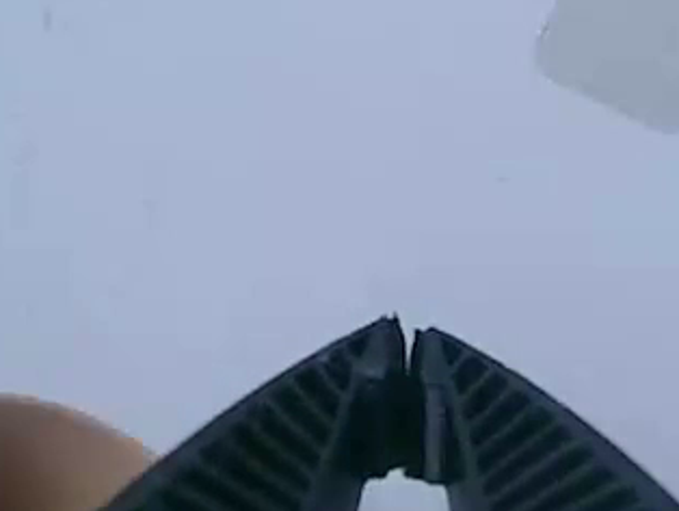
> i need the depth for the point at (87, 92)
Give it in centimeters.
The depth is 36.9 cm.
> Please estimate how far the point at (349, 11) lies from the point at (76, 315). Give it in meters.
The distance is about 0.161 m.
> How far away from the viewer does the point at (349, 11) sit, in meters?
Close to 0.345 m.
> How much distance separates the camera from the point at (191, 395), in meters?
That's 0.404 m.
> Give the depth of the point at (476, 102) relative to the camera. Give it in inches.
I'd estimate 13.5 in.
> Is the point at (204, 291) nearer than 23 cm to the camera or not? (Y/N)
N
